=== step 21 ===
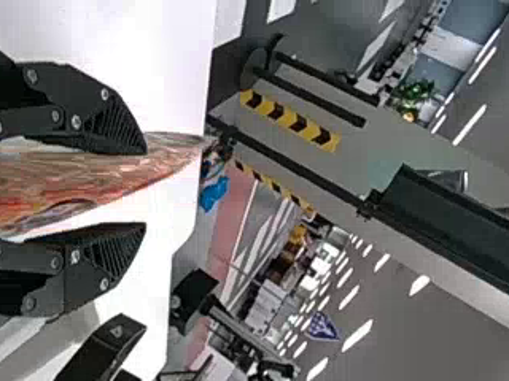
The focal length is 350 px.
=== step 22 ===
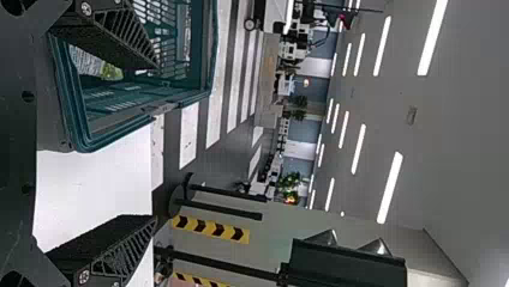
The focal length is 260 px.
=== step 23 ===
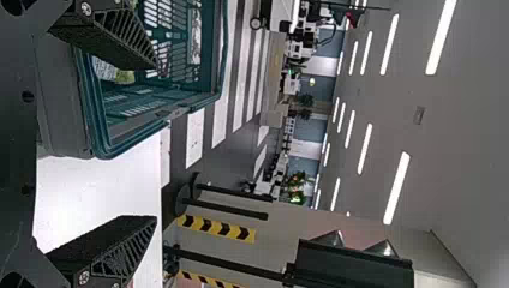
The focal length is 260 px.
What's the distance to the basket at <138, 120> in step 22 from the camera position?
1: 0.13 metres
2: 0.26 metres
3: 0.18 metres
2
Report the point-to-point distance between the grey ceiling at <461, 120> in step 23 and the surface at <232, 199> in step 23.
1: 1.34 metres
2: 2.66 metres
2
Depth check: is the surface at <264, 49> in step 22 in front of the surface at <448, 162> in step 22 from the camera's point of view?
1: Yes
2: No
2
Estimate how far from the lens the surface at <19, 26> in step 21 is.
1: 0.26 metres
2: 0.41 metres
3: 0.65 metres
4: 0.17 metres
1
